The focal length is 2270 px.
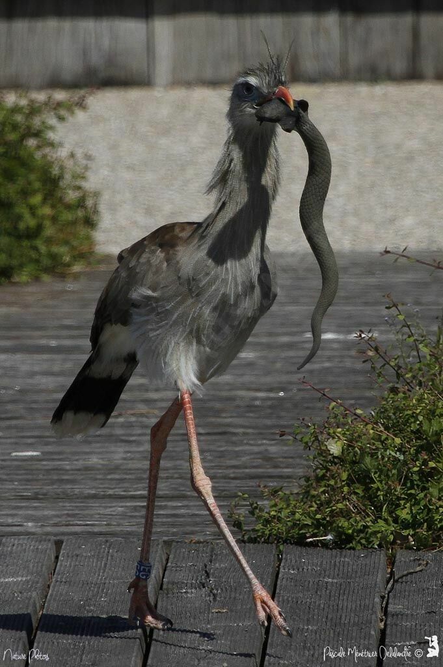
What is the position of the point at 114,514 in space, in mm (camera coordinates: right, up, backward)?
(-427, -726, -9094)

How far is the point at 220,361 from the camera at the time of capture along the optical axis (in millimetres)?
8250

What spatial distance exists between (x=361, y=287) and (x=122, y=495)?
6242 mm

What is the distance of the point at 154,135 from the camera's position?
1060 inches

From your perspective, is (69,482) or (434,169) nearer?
(69,482)

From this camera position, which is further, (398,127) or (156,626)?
(398,127)

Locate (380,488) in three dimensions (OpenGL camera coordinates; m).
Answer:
(0.58, -0.56, -8.27)

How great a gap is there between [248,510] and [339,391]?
3037 millimetres

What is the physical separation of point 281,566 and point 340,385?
4300 millimetres

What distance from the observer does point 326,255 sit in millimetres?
7184

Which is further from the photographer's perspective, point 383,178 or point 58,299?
point 383,178

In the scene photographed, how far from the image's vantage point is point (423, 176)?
2409 centimetres

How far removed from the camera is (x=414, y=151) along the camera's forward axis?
83.8 feet

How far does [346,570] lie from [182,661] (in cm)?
107

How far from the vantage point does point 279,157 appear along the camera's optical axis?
7.93m

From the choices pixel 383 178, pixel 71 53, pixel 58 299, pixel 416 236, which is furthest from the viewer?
pixel 71 53

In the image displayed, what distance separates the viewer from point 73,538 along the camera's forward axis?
8367mm

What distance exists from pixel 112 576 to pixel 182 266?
1.11 metres

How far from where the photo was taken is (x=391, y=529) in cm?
804

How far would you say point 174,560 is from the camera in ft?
26.3

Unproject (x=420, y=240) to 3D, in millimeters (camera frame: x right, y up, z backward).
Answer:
(1722, 802, -19641)

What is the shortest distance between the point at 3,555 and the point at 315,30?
69.4 ft

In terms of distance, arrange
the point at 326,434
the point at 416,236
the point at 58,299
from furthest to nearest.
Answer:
the point at 416,236, the point at 58,299, the point at 326,434
